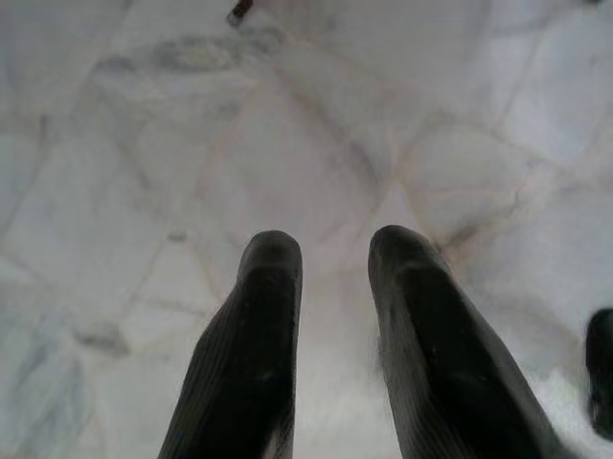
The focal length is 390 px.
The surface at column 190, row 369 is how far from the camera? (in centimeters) About 6.4 cm.
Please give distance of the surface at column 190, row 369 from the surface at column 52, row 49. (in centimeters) About 101.0 cm.
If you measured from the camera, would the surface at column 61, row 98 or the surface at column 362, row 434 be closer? The surface at column 362, row 434.
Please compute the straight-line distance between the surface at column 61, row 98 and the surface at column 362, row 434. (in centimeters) About 87.9 cm.
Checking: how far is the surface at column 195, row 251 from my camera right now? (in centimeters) About 70.1 cm.
